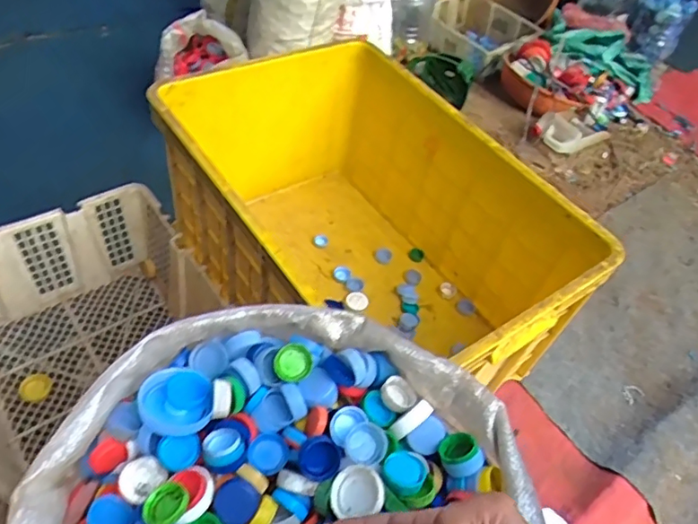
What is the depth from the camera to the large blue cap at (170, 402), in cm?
44.0
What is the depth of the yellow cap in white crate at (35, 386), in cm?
81.3
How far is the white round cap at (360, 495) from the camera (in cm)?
41.2
